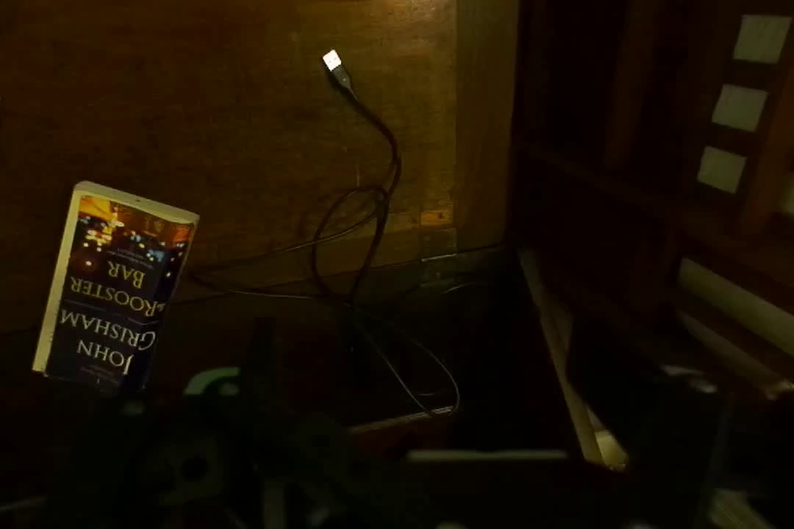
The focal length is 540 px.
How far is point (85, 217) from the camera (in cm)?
47.2
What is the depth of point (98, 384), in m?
0.527
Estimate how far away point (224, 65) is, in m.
0.468
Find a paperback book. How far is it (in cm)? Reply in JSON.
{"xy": [121, 293], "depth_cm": 49.7}
